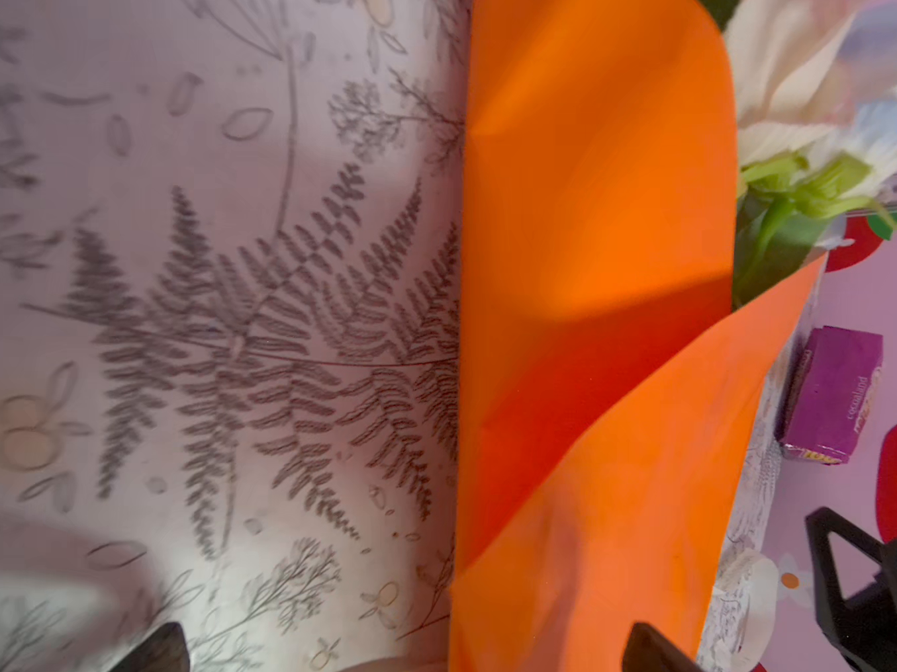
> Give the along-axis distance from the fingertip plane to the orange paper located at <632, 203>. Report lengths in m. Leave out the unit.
0.065
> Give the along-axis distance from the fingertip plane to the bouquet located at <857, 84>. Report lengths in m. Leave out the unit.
0.118
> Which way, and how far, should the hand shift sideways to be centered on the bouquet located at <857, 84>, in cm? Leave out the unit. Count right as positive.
15.7
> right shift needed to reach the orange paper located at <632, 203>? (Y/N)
Y.
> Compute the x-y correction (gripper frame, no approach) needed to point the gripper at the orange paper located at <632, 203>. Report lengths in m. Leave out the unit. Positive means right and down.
0.062, -0.077
